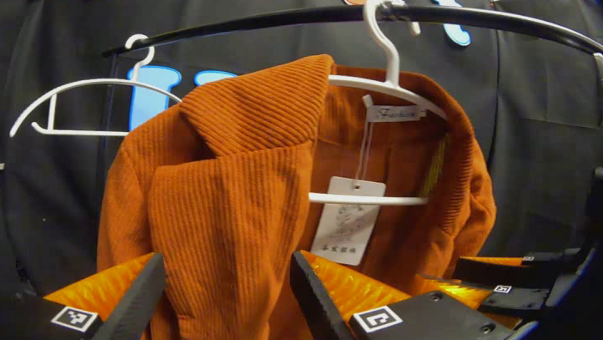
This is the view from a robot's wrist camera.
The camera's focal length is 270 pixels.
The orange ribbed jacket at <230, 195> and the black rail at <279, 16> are 20.7 centimeters apart.
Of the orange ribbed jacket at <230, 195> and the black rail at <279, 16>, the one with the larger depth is the black rail.
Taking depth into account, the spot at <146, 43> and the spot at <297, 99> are 34.6 centimeters apart.
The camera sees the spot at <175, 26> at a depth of 61.0 centimeters.
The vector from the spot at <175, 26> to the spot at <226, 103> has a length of 69.6 centimeters.
